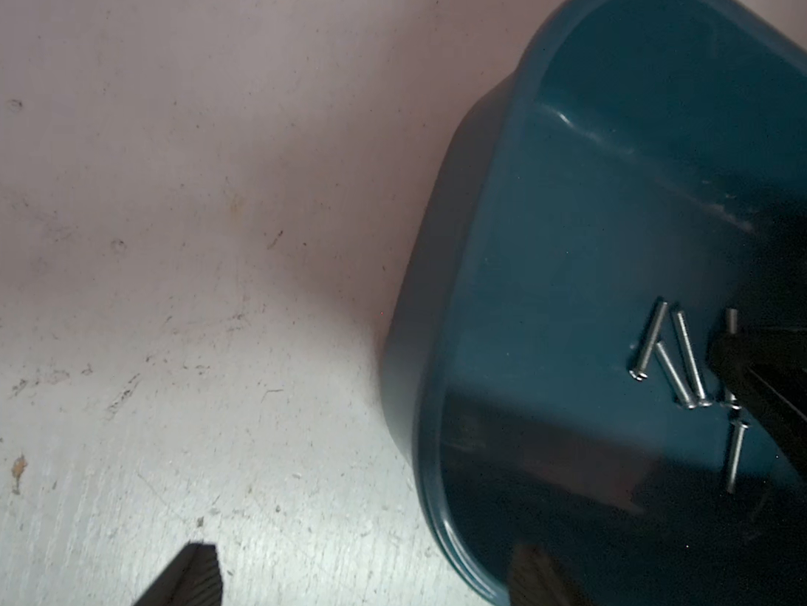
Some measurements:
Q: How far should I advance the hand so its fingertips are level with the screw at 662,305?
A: 12 cm
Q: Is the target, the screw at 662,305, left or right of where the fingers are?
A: right
